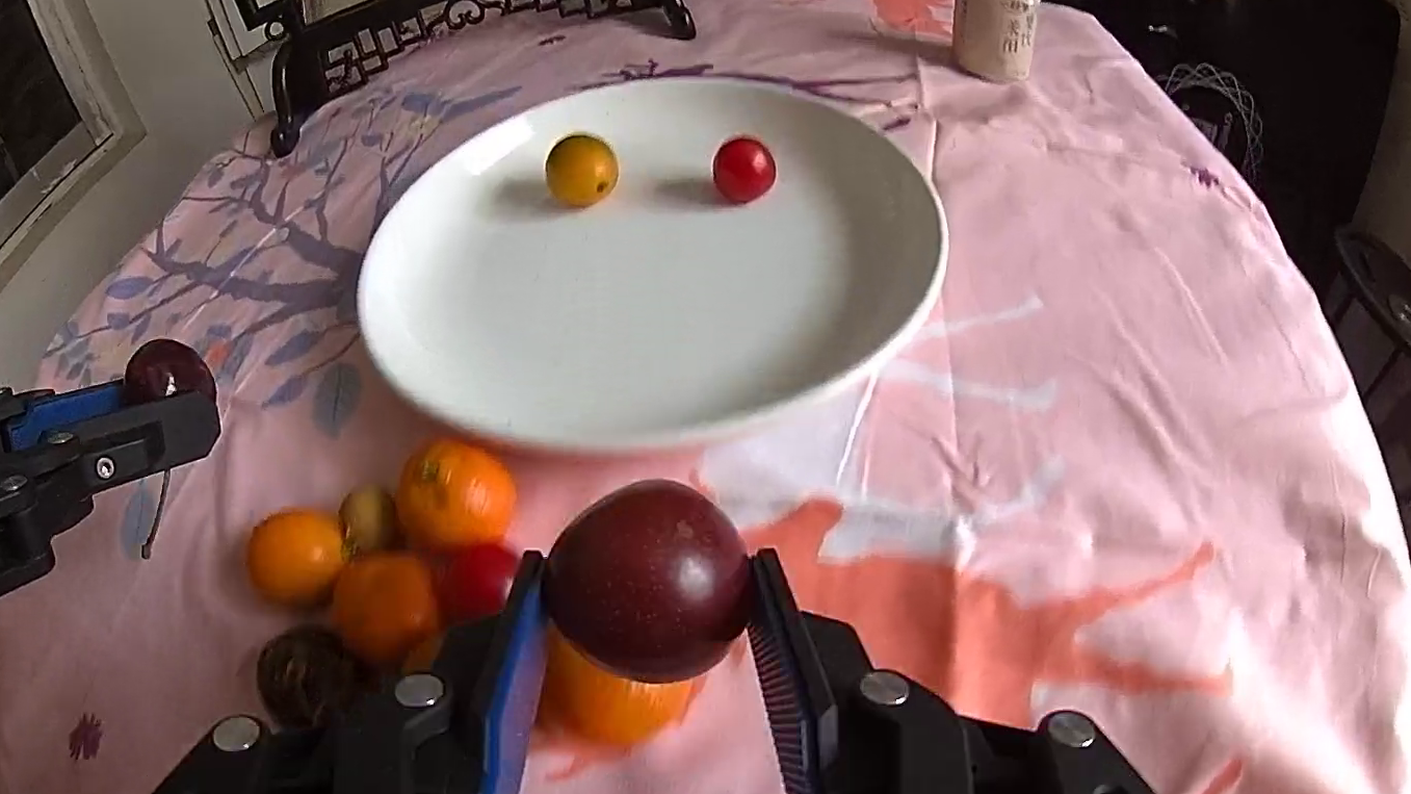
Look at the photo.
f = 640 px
[request] Were the photo printed and hung upside down on a wall, which of the red tomato located at <741, 171> or the round maroon plum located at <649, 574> would be seen nearer the ceiling?
A: the red tomato B: the round maroon plum
[reply] B
[request] Suppose the red tomato located at <741, 171> and the round maroon plum traded spots. Would the red tomato located at <741, 171> then be nearer the camera than the round maroon plum?
A: no B: yes
[reply] B
